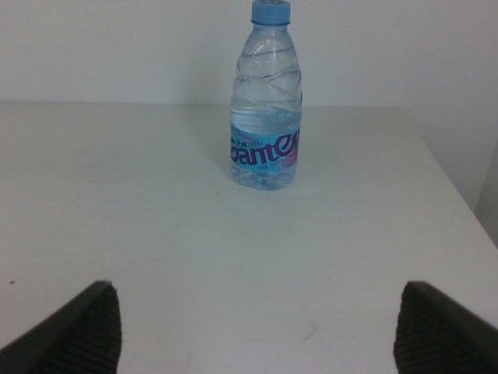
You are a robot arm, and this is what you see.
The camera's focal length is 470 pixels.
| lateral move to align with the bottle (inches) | right by 0.7 |
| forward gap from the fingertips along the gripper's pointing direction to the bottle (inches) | 12.2 |
